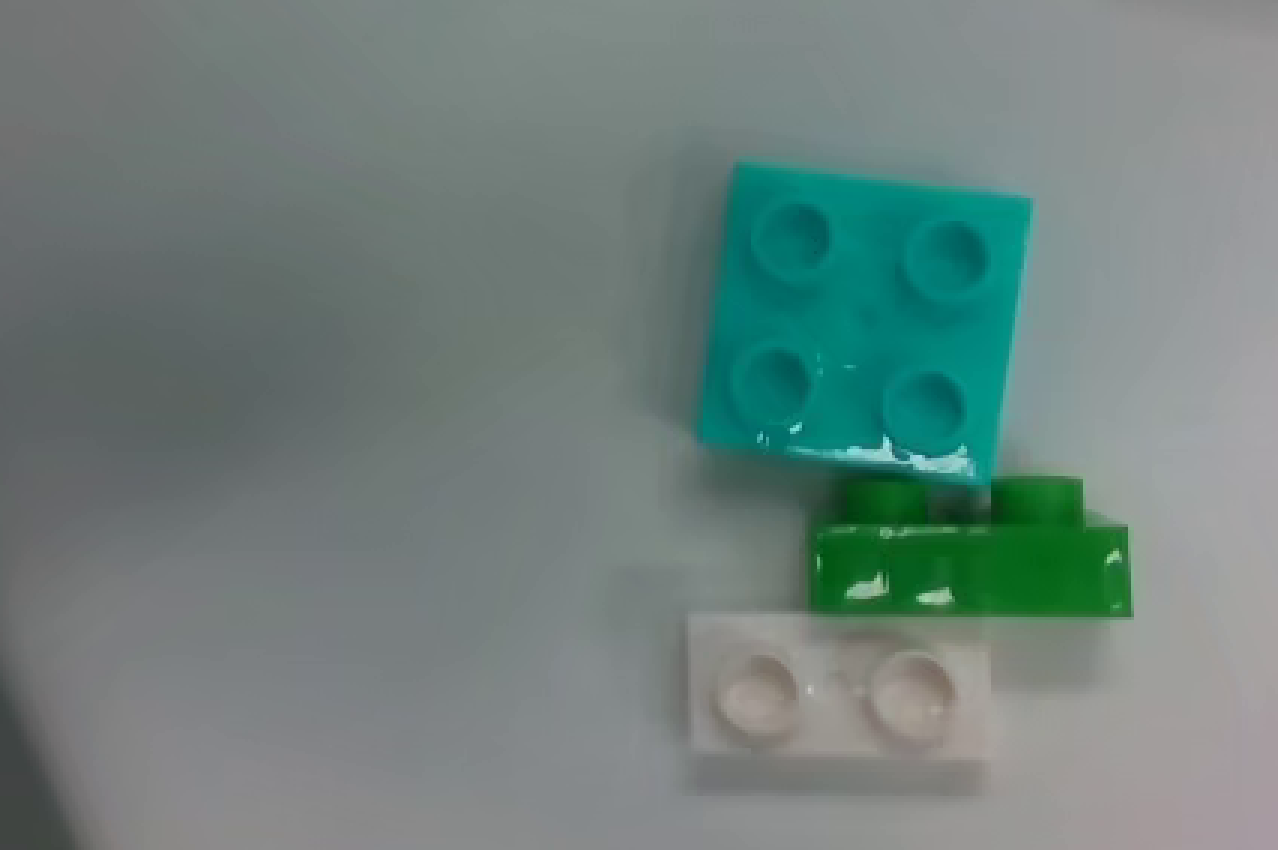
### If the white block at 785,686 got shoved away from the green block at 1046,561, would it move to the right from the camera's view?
no

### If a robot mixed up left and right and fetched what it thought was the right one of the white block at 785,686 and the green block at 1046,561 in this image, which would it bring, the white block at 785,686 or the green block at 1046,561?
the white block

